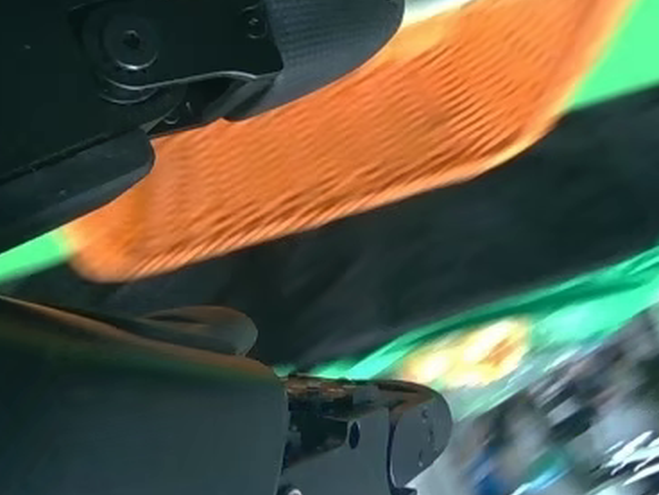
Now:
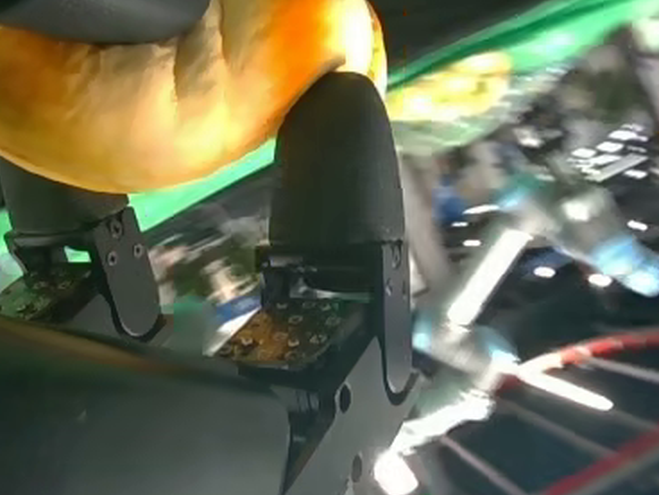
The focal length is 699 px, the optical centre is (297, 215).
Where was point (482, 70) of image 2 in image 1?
[496, 340]
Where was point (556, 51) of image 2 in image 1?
[576, 328]
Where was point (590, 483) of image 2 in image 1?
out of view
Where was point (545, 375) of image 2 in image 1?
out of view
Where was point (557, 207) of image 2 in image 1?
[585, 494]
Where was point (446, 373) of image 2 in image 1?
out of view
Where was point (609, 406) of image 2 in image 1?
out of view
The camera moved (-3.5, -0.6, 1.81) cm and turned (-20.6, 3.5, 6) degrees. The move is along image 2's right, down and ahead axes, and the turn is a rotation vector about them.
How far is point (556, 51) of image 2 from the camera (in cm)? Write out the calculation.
Match in image 1: (576, 328)
Lens distortion: small
Corrected for the turn = (576, 328) rotated by (20.6, -3.5, -6) degrees = (528, 47)
Disparity in x = 528 - 556 = -28 px
Pixels from centre = 528 - 297 = 231 px
Depth = (focal length × move right - pixels from centre × move ahead) / disparity = (699 × (-3.5) - 231 × 1.81) / (-28) = (-2446.5 - 418.11) / (-28) = -2864.61 / (-28) = 102.3 cm
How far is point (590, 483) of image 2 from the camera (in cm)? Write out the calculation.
Match in image 1: out of view, so can't triangulate
Depth ≈ 405.4 cm
